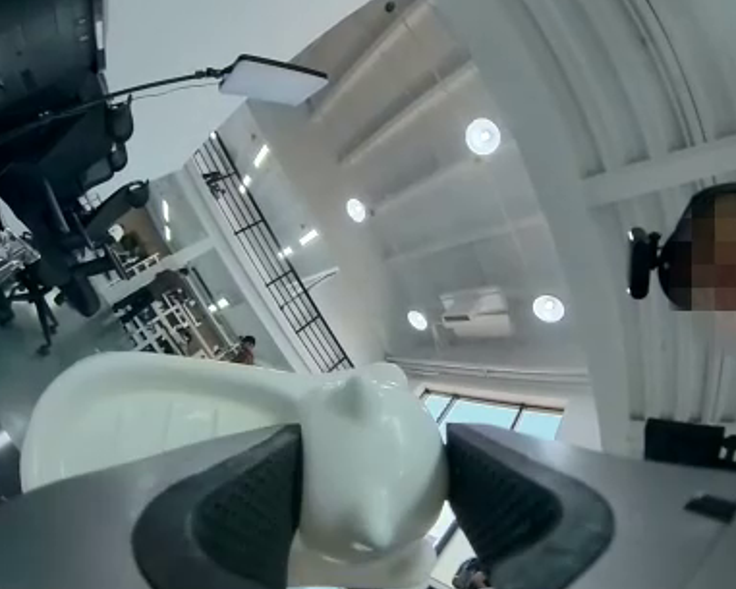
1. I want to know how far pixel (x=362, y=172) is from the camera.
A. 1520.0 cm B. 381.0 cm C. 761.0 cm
C.
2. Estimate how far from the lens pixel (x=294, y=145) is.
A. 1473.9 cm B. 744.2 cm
B.
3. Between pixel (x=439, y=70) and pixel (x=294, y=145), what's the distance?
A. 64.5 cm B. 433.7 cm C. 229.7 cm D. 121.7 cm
B.
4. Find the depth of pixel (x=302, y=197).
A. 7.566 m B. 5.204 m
A.
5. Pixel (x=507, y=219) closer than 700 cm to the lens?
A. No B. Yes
B.
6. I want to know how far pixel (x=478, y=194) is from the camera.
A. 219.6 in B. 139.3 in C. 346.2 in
A.
